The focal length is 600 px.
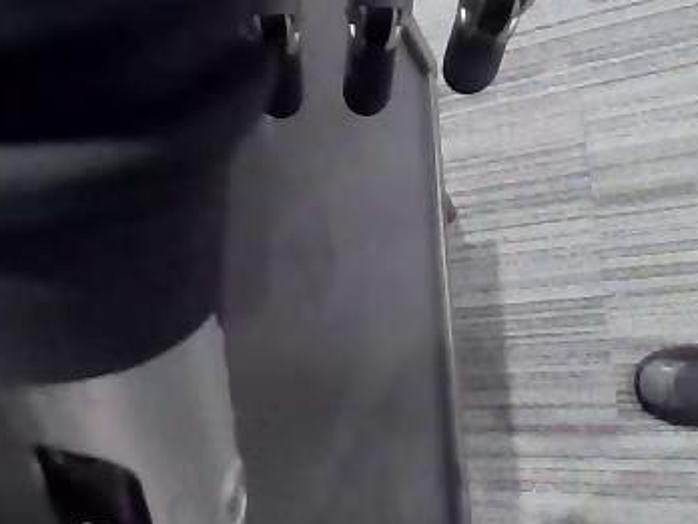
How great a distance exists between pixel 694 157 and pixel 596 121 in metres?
0.098

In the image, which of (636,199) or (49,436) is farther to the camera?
(636,199)

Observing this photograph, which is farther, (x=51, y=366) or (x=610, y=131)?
(x=610, y=131)

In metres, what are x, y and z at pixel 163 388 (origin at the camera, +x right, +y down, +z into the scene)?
(-0.021, 0.015, 0.068)

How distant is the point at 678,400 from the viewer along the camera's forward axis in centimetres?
58.3

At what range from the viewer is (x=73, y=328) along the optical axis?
59 mm

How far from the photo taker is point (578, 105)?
68.4cm

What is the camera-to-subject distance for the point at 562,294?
65.6cm

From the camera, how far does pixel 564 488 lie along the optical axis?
62.2 centimetres

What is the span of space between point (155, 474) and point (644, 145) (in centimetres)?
68.0

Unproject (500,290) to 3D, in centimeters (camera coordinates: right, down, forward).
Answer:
(16.2, 3.0, 67.9)

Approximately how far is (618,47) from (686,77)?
0.244 ft

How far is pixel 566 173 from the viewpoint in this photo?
676 millimetres

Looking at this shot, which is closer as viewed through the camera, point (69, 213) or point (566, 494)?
point (69, 213)

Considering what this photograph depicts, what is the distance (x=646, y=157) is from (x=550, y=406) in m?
0.270

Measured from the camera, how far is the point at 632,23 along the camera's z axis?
680 mm

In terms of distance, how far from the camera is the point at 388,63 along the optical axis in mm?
157

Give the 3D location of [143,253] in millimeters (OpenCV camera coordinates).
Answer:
(-21, -1, 59)

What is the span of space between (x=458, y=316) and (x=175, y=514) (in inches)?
24.83

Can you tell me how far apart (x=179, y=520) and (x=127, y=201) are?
1.81 inches

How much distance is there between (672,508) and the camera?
0.588 m
